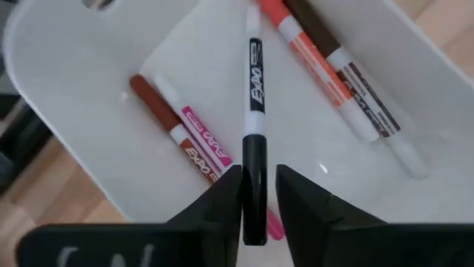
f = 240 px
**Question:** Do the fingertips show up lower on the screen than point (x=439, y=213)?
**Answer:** No.

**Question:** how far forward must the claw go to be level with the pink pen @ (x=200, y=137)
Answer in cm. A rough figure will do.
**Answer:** 5cm.

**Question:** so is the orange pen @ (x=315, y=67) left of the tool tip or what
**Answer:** No.

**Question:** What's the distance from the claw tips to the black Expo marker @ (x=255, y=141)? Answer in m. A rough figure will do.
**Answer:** 0.02m.

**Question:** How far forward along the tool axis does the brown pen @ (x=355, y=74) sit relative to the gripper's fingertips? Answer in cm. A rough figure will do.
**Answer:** 5cm.

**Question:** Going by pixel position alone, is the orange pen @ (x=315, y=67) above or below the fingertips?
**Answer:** Above.

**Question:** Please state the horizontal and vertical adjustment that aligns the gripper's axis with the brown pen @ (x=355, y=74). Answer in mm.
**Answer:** 60mm to the right; 41mm up.

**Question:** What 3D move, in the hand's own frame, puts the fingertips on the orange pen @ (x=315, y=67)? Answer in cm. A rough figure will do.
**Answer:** 4cm to the right; 4cm up; 6cm forward.

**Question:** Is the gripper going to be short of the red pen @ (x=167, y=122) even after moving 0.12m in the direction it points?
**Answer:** No.

